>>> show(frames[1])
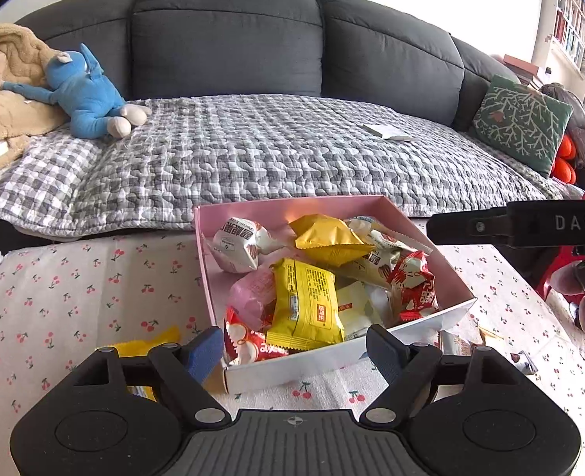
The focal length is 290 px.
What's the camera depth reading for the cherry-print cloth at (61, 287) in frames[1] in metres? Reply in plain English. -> Somewhere near 0.246 meters.
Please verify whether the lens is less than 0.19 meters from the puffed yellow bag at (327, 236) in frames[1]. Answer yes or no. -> no
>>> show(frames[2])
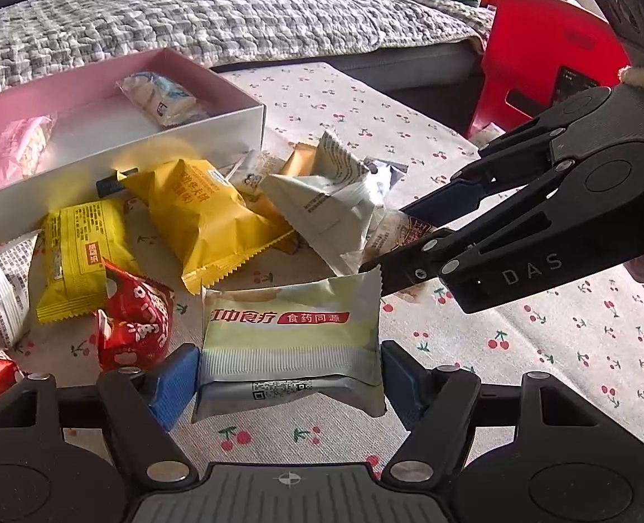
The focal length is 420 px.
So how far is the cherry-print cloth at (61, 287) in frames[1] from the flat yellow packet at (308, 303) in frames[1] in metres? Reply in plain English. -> Around 0.270 meters, point to point.
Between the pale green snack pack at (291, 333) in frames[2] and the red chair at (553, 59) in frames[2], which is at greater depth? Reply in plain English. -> Probably the red chair.
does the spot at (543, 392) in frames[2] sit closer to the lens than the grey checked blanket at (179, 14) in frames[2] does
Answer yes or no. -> yes
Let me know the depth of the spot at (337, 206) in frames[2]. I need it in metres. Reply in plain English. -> I'd say 0.237 meters.
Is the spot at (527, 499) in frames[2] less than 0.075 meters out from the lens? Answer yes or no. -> yes
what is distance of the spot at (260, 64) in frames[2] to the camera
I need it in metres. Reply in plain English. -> 0.508 meters, roughly.
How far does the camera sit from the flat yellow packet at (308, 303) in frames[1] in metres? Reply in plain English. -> It's 0.221 meters away.
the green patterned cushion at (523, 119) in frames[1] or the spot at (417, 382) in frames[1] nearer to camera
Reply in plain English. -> The spot at (417, 382) in frames[1] is the nearer one.
